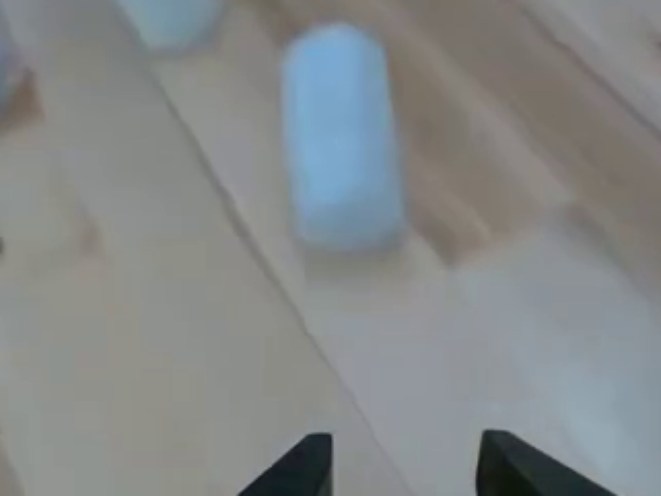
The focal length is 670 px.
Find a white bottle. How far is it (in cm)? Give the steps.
Position in the image: (340, 124)
Opposite edges: (329, 27), (354, 250)
Span in the image = √((354 - 329)² + (250 - 27)²) = 224 px
Physical span ≈ 7.3 cm
Distance from the camera = focal length · physical span / span in the image = 670 · 7.3 / 224 = 21.8 cm
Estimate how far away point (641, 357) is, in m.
0.179
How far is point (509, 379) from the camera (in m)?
0.183
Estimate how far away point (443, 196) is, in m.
0.211
